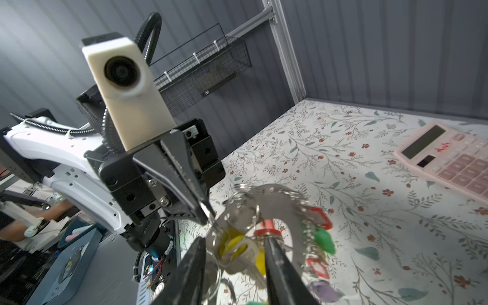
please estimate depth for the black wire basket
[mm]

649

